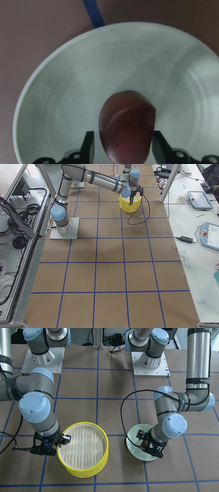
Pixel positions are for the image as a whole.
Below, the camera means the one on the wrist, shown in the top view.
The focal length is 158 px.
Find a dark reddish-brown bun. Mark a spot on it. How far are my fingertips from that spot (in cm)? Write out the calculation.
Where the fingertips would meet: pixel (122, 139), depth ≈ 16.0 cm
Dark reddish-brown bun: pixel (126, 129), depth ≈ 11.8 cm
Forward = object depth - fingertip depth = 11.8 - 16.0 = -4.2 cm
Right of the fingertips ≈ 0.0 cm
Down from the fingertips ≈ -2.3 cm
Distance = √(forward² + right² + down²) = √((-4.2)² + 0.0² + (-2.3)²) = 4.8 cm
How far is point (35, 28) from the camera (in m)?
0.130
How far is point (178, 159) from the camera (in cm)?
10.5
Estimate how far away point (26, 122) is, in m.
0.131
